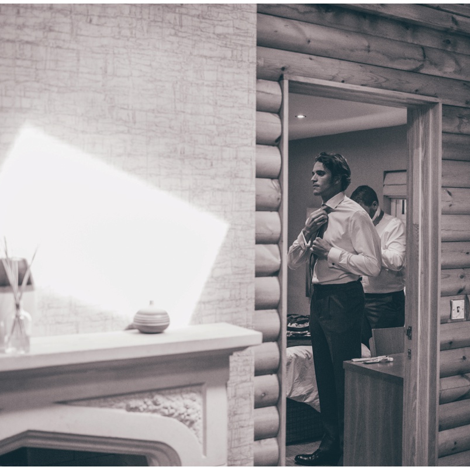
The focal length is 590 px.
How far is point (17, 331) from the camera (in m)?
1.741
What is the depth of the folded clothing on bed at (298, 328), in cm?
464.5
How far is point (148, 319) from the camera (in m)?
2.016
